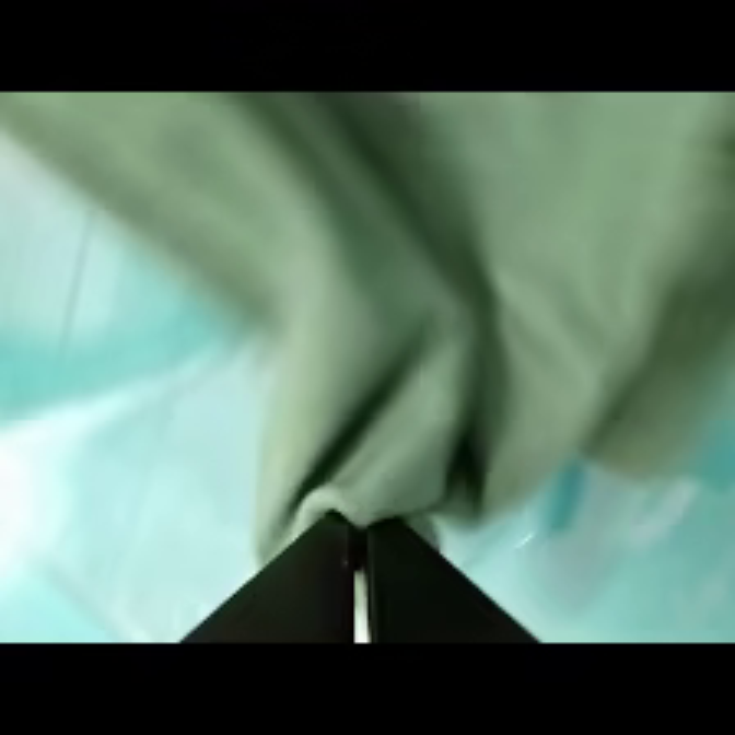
in the picture how much farther away the surface at <155, 352> is than the surface at <674, 611>
Answer: 3.1 inches
Report the depth value at the surface at <388, 585>.
Answer: 5.1 inches
Tell me the distance from the camera to the surface at <693, 588>.
Answer: 9.0 inches
Is the gap between the camera and the surface at <579, 595> smaller than 19 inches? Write 1 for yes and 0 for no.
Answer: 1
does the surface at <480, 254> sit further than 12 inches away from the lens
Write 1 for yes and 0 for no.
Answer: 0
Please tell me the depth of the surface at <503, 313> as seen from the camera.
Answer: 8.9 inches
